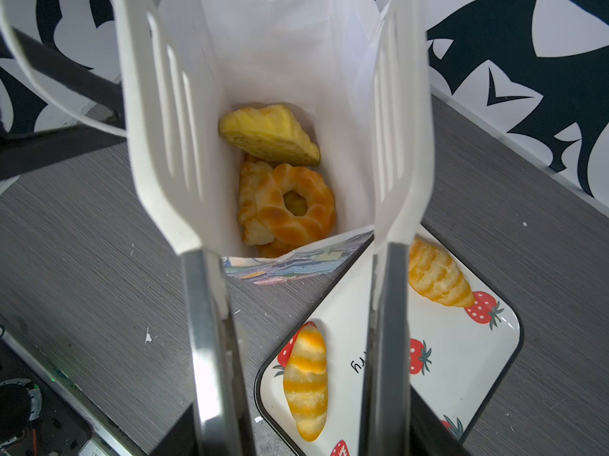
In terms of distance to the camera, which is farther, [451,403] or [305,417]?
[451,403]

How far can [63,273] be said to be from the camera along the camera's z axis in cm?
38.8

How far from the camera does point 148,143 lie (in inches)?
2.63

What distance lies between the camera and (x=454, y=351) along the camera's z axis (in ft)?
1.252

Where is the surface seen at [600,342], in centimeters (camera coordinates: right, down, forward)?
(47.1, 17.0, 39.8)

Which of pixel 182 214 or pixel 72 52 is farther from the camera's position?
pixel 72 52

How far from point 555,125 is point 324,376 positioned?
0.538 m

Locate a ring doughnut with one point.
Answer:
(295, 205)

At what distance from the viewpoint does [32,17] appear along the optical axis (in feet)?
1.269

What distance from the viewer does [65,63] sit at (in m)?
0.116

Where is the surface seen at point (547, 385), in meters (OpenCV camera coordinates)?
(0.369, 0.223, 0.381)

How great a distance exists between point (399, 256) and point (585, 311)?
56.4cm

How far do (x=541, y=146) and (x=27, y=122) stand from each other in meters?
0.914

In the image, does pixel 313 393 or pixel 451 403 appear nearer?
pixel 313 393

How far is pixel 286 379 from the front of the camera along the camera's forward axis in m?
0.338

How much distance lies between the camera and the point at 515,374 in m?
0.382

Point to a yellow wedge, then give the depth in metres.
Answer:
[268,134], 0.282 metres

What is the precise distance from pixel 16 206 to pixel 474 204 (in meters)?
0.743

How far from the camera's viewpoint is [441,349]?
1.253 feet
